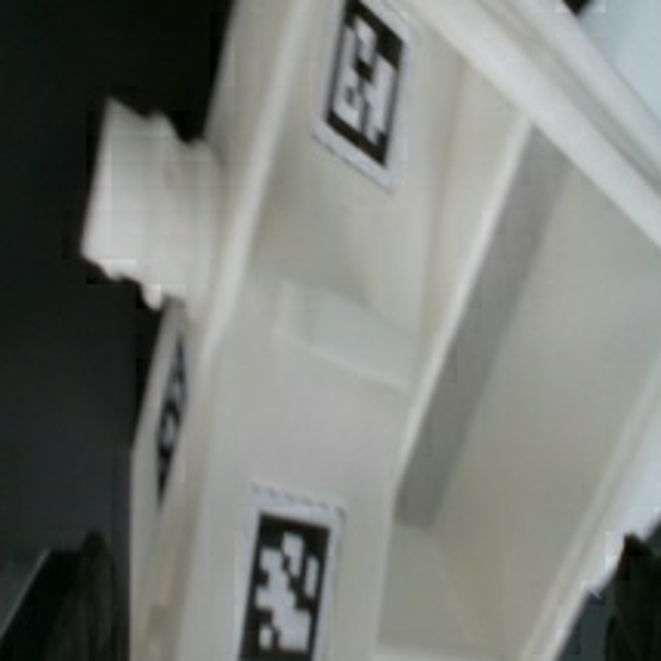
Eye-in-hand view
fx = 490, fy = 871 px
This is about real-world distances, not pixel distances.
* **Euclidean the spot at pixel (x=452, y=511)–the spot at pixel (x=455, y=532):** 0.6 cm
* **the spot at pixel (x=452, y=511) distance from viewpoint:** 21.2 cm
* **d(the spot at pixel (x=60, y=362), the spot at pixel (x=66, y=341)):** 0.5 cm
* **the spot at pixel (x=143, y=245) depth value:** 10.6 cm
